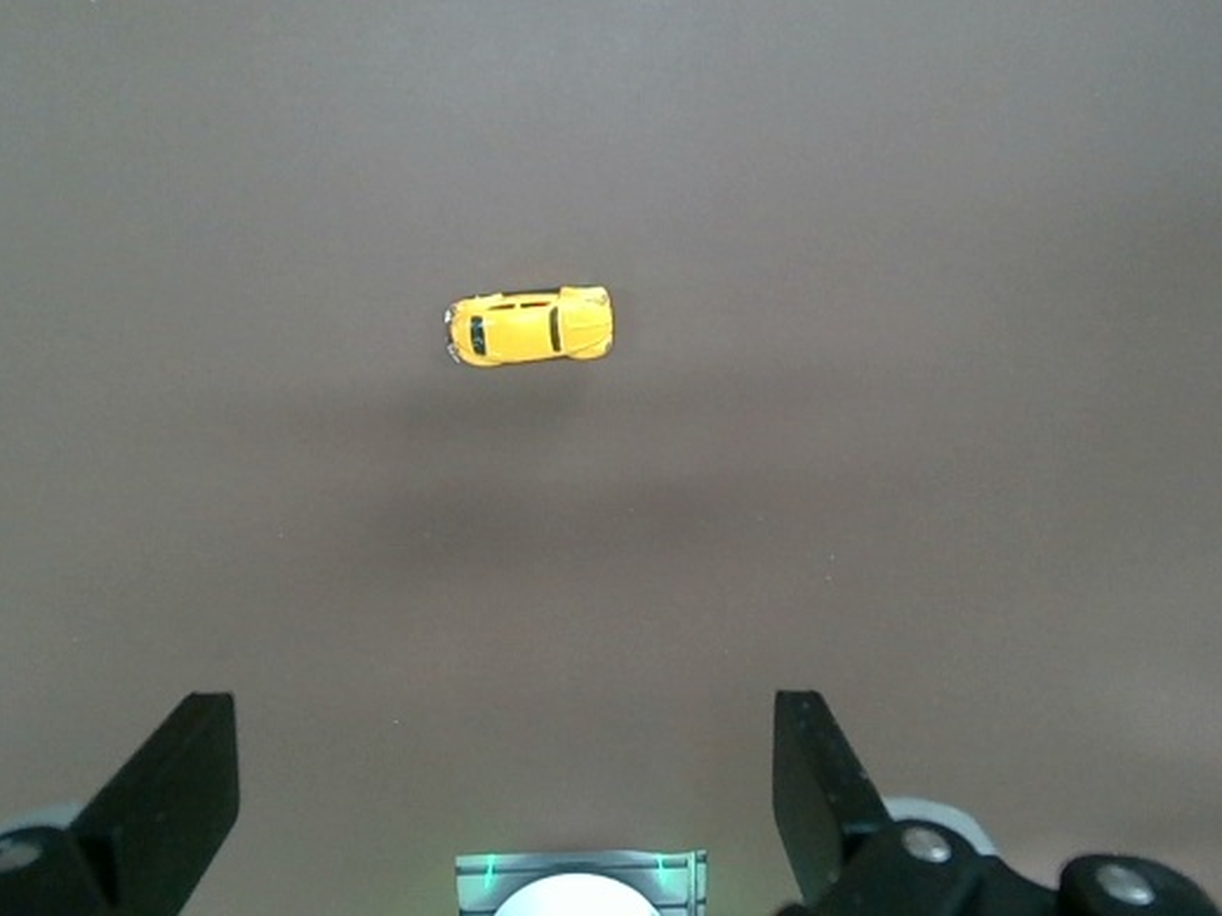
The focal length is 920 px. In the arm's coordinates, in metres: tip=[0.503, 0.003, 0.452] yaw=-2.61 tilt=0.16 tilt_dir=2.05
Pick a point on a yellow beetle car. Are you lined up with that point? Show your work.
Yellow beetle car: at (535, 326)
Spot straight below the gripper: (554, 288)
Gap right in the image ≈ -0.012 m
Gap up in the image ≈ -0.018 m
Image right, in the arm's axes = (cos(yaw), sin(yaw)) = (cos(-2.61), sin(-2.61)) = (-0.862, -0.507)
Image up, in the arm's axes = (-sin(yaw), cos(yaw)) = (0.507, -0.862)
Move = gap right × image right + gap up × image up = -0.012 × (-0.862, -0.507) + (-0.018) × (0.507, -0.862) = (0.001, 0.022) m
New position = tip + move = (0.503, 0.003) + (0.001, 0.022) = (0.504, 0.025) m
Length of the move = √(0.001² + 0.022²) = 0.022 m
Lined up (within 0.02 m)? 0.022 ≥ 0.02, so no
